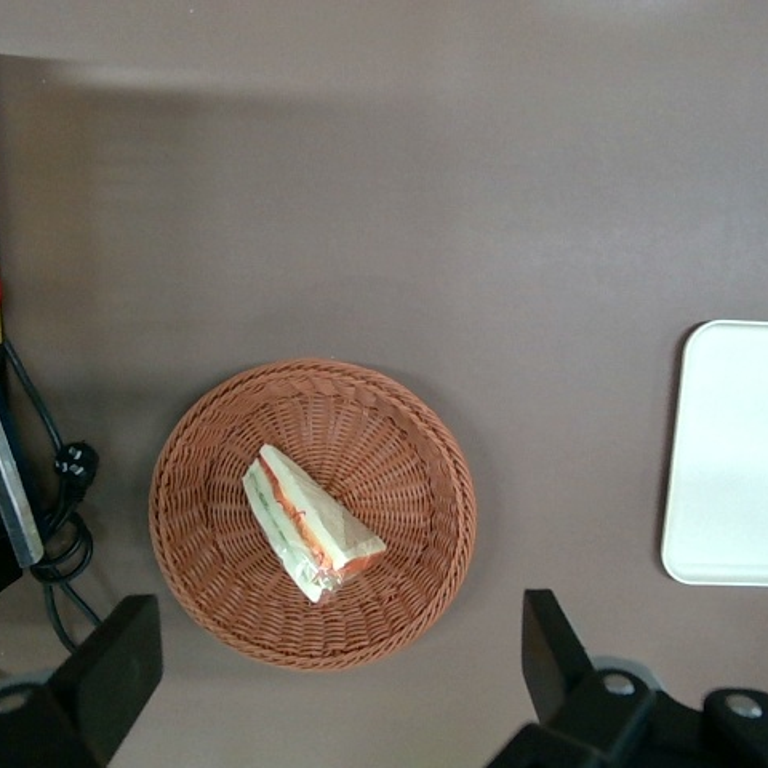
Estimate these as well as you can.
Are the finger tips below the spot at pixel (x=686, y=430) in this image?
Yes
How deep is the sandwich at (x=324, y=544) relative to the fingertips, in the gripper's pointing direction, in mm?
Around 321 mm
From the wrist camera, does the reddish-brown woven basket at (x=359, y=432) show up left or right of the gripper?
Left
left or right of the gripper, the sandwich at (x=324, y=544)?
Left
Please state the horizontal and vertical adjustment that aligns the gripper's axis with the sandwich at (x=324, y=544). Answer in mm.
Left: 65 mm; down: 125 mm
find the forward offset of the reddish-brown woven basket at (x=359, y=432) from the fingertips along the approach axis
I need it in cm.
Around 42.0 cm
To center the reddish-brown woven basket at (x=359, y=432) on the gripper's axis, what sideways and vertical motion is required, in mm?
Left: 45 mm; down: 56 mm
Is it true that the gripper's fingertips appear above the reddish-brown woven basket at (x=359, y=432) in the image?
No
